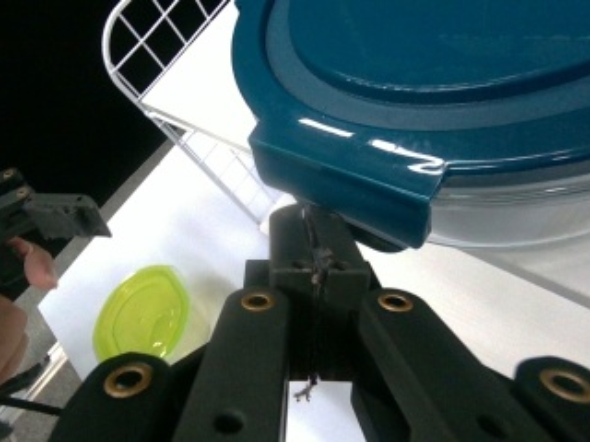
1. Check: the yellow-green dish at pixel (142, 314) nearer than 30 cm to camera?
no
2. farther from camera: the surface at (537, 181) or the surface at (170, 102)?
the surface at (170, 102)
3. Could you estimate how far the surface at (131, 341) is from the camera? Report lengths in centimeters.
34.9 cm
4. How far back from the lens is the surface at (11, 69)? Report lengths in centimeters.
64.7 cm
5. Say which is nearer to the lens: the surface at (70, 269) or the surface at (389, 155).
the surface at (389, 155)
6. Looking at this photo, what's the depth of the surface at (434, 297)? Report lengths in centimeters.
31.8 cm
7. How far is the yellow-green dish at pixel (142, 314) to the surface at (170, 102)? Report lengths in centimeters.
20.3 cm
